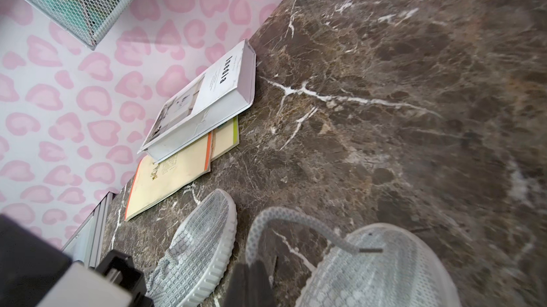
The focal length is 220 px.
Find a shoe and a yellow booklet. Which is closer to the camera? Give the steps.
Shoe: at (184, 280), depth ≈ 24.4 cm
Yellow booklet: at (159, 178), depth ≈ 45.8 cm
Compare the depths: 24.4 < 45.8
Closer to the camera: shoe
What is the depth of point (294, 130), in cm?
29.9
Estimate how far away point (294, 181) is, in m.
0.259
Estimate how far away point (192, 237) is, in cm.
28.5
